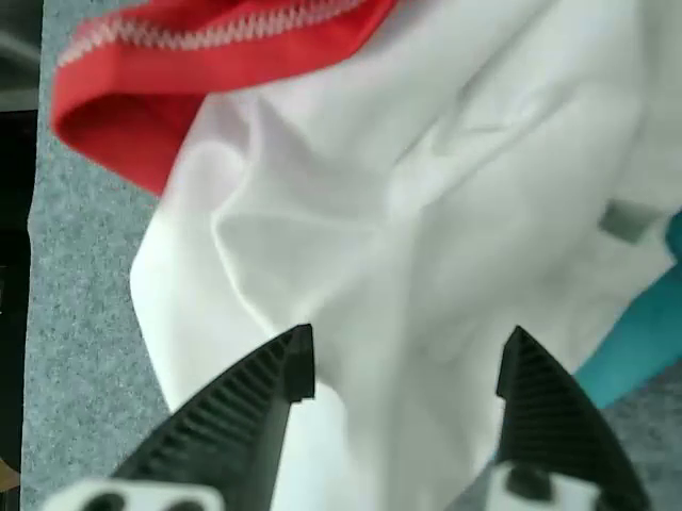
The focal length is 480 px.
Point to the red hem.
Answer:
[203,53]

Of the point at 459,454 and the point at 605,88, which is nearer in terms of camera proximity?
the point at 605,88

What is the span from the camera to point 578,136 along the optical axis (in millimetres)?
134

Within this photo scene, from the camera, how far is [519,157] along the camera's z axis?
137 millimetres

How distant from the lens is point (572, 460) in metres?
0.083

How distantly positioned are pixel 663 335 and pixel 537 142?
81 mm

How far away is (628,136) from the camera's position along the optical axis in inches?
5.37

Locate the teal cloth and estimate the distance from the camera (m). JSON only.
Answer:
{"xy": [645, 352], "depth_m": 0.161}

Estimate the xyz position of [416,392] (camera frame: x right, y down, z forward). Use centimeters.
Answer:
(2.4, 4.2, 15.0)

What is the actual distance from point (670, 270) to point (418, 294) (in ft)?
0.290

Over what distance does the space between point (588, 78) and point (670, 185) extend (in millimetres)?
45

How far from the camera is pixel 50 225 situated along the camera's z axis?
311 mm

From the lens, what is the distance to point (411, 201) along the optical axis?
5.51 inches

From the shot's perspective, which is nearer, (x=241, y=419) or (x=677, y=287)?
(x=241, y=419)

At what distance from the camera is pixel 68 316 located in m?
0.306

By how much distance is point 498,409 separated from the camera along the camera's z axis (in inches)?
6.29

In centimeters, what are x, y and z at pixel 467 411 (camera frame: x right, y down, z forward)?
(4.3, 5.1, 16.1)

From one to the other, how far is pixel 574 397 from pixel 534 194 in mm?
62

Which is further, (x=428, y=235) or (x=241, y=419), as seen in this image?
(x=428, y=235)

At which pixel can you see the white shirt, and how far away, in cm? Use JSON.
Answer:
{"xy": [425, 213], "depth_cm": 14.1}
